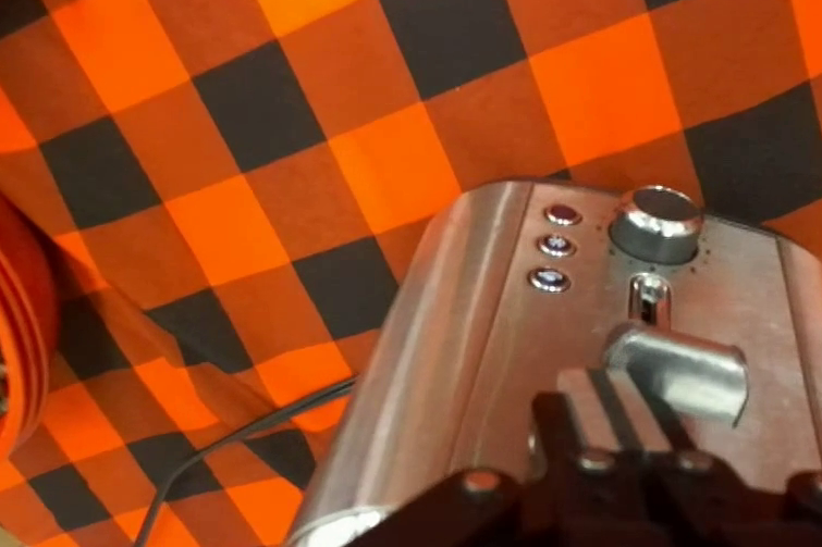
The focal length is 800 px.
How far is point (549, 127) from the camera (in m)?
0.280
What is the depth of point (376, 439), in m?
0.177
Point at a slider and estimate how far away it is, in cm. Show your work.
Position in the image: (689, 371)
Edge pixels: (603, 354), (747, 391)
Apparent span = √((747 - 603)² + (391 - 354)²) = 149 px
Actual span ≈ 3.3 cm
Distance from the camera = focal length × actual span / apparent span = 800 × 3.3 / 149 = 17.7 cm
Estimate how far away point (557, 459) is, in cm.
13.6
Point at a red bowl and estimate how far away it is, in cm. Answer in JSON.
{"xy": [10, 251], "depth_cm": 30.8}
